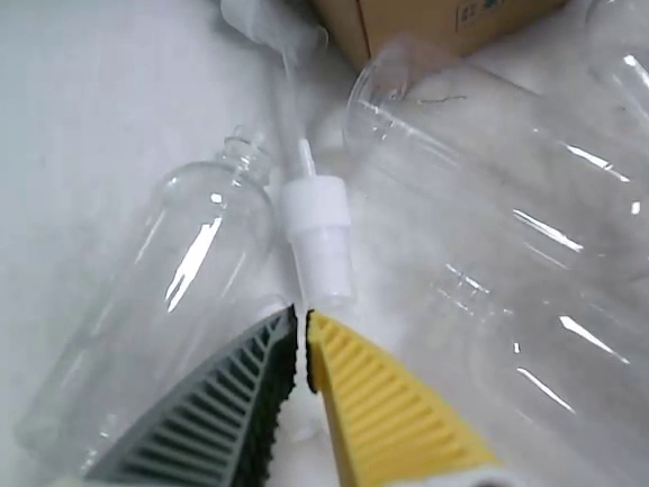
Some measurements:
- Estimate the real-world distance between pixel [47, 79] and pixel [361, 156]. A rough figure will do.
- 181 mm.
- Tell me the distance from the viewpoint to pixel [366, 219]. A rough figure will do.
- 192 mm.
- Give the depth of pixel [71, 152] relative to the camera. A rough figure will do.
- 245 mm.
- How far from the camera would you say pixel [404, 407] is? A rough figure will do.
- 99 mm.
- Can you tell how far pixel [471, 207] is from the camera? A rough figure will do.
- 183 mm.
